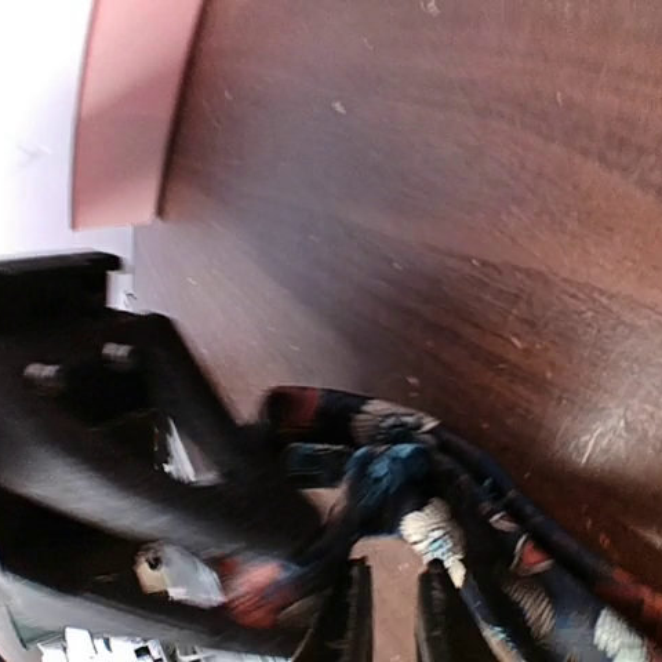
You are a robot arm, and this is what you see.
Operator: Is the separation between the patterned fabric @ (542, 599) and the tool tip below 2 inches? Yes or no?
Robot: yes
